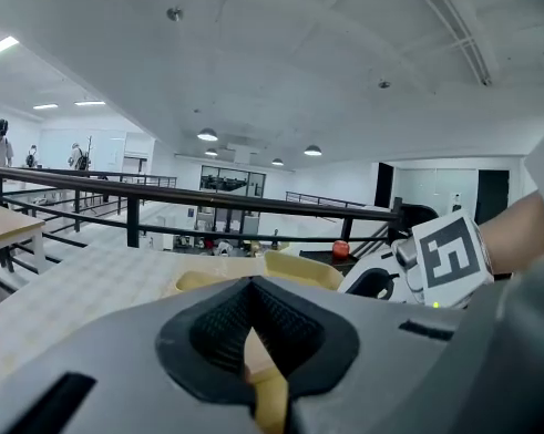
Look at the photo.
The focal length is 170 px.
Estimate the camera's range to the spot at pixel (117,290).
Around 33.6 cm
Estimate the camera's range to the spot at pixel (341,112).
Around 399.3 cm
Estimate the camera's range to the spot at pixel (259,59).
Around 236.6 cm
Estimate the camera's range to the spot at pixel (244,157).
Around 633.3 cm
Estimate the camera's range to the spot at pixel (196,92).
Around 312.9 cm
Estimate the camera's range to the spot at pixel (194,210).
Around 696.1 cm
